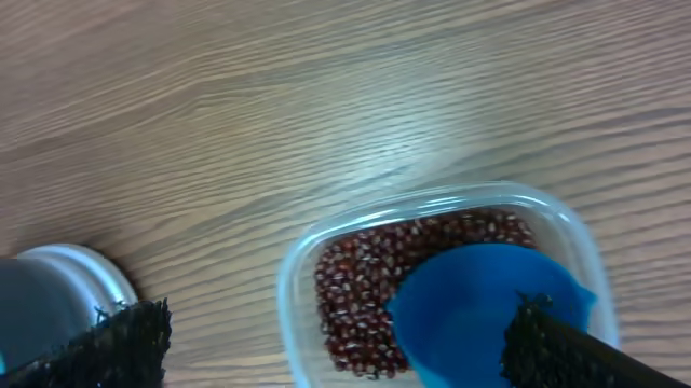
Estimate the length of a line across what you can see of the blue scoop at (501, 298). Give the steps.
Real span ≈ 8.2 cm
Edge pixels: (412, 365), (552, 261)
Apparent span = √((552 - 412)² + (365 - 261)²) = 174 px
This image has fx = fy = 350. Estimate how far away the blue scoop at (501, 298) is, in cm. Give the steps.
Distance from the camera = focal length · real span / apparent span = 350 · 8.2 / 174 = 16.5 cm
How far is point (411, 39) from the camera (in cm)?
24.7
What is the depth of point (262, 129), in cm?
26.8
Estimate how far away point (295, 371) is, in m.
0.186
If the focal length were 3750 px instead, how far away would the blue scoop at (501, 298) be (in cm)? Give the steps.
Distance from the camera = focal length · real span / apparent span = 3750 · 8.2 / 174 = 176.7 cm
